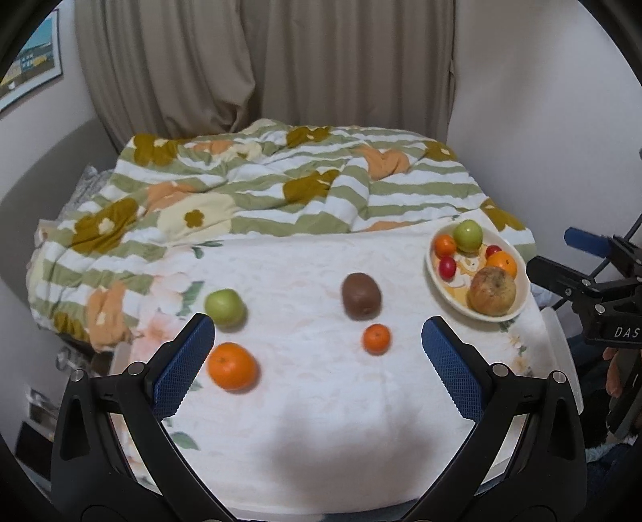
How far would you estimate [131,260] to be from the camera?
0.62m

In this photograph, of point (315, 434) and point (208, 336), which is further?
point (315, 434)

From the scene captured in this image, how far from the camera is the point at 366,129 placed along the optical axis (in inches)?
48.18

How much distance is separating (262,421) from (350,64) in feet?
4.75

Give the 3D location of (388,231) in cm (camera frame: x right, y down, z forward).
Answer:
(12.5, -2.6, 44.3)

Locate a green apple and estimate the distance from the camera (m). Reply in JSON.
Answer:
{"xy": [224, 307], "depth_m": 0.284}

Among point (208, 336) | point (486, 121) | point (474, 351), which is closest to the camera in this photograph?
point (474, 351)

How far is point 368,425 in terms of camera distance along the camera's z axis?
22.1cm

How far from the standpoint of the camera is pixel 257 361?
0.28 meters

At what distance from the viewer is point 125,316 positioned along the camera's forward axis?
1.669 ft

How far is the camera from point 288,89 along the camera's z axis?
46.19 inches

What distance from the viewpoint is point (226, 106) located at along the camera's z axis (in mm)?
1104

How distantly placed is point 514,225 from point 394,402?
0.61 meters

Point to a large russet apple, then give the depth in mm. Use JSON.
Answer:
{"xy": [492, 290], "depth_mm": 263}

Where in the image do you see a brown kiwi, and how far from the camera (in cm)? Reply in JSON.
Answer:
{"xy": [361, 296], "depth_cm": 30.0}

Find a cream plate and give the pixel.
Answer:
(518, 277)

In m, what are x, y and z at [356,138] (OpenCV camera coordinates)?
(0.165, -0.490, 1.058)

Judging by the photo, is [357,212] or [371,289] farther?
[357,212]

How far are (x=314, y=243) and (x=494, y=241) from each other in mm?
333

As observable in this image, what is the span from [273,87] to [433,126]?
0.97 meters

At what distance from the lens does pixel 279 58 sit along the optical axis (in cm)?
100.4

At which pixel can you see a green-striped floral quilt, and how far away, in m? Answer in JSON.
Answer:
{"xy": [281, 189], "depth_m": 0.789}

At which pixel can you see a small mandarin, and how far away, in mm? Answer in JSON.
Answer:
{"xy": [376, 338], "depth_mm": 270}
